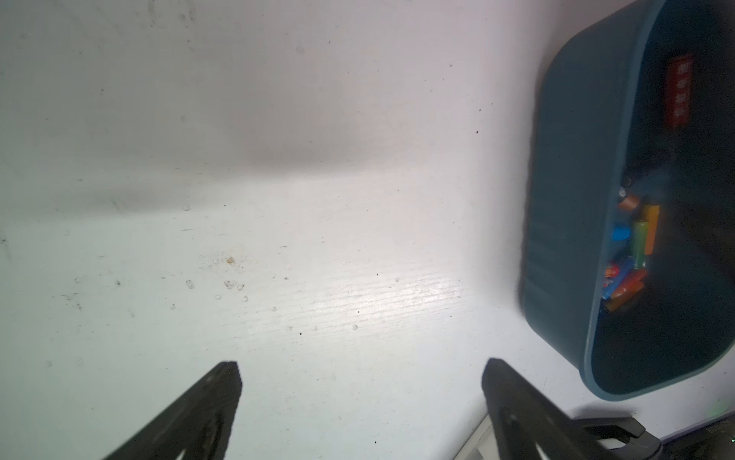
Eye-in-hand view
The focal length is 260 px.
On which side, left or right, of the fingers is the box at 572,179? Right.
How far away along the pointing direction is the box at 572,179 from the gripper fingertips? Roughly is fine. 9 cm.
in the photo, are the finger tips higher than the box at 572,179 No.
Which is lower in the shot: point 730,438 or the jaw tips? Point 730,438.
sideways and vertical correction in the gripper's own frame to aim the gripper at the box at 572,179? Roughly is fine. 13 cm to the right / 4 cm up.
